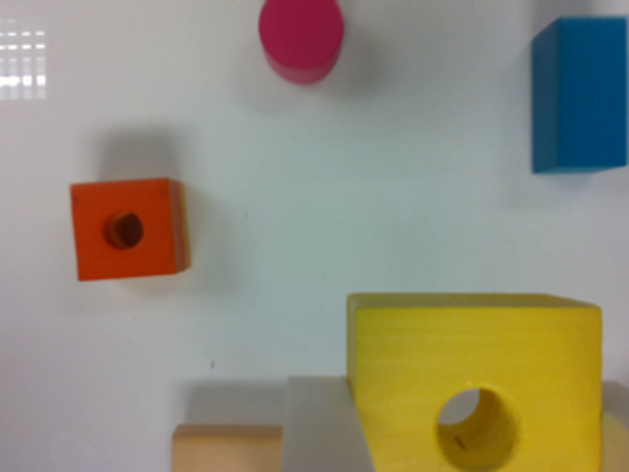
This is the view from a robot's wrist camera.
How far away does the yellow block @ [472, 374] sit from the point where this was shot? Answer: 114 millimeters.
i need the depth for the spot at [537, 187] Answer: 289 millimeters, roughly.
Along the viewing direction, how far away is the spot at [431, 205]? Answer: I'd say 290 millimeters.
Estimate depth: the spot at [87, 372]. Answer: 293 millimeters, roughly.
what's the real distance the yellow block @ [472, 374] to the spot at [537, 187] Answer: Roughly 197 millimeters in a straight line.
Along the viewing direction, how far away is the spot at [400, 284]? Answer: Approximately 291 millimeters.
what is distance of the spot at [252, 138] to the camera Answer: That's 289 millimeters.
